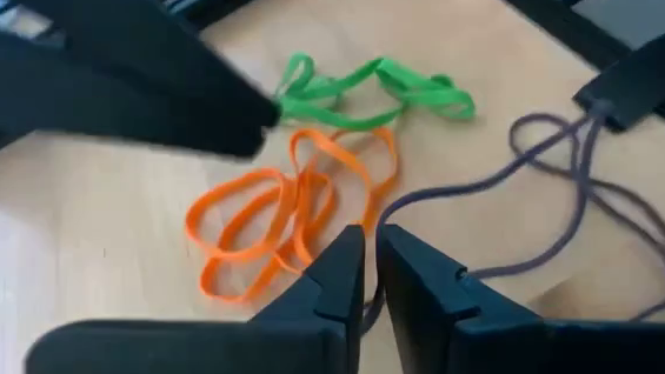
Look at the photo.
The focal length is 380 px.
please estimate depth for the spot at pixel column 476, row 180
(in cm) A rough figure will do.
About 16cm
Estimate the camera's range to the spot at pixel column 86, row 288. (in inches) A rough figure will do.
About 8in
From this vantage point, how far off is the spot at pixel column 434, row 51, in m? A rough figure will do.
About 0.20m
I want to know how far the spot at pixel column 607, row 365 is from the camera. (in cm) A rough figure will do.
About 3cm
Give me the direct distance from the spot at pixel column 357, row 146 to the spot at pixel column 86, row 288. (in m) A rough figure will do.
About 0.16m
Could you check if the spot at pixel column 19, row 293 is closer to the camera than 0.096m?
Nope
